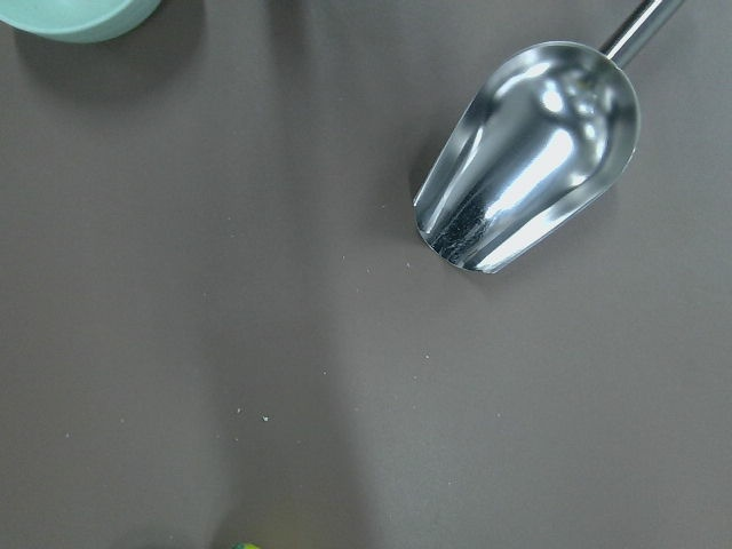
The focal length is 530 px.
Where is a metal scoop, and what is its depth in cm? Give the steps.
Location: (526, 160)
Endpoints: (493, 74), (619, 173)
Size in pixels = √((619 - 493)² + (173 - 74)²) = 160 px
Actual size ≈ 9.8 cm
Depth = focal length · actual size / size in pixels = 530 · 9.8 / 160 = 32.5 cm
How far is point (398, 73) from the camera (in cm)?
36.0
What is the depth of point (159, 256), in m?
0.368
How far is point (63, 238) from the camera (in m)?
0.371
